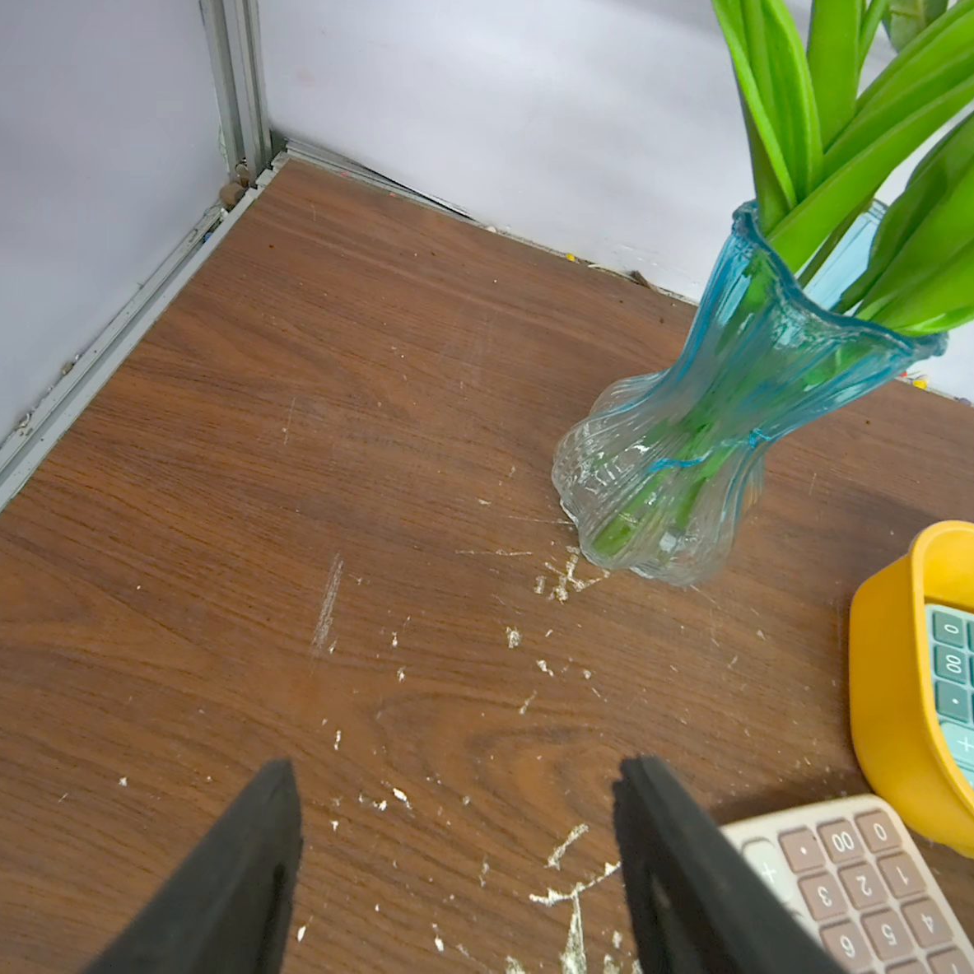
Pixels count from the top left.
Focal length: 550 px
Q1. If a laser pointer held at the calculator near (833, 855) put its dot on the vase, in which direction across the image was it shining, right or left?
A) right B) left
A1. B

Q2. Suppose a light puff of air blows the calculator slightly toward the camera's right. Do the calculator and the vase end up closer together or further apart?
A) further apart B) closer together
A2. A

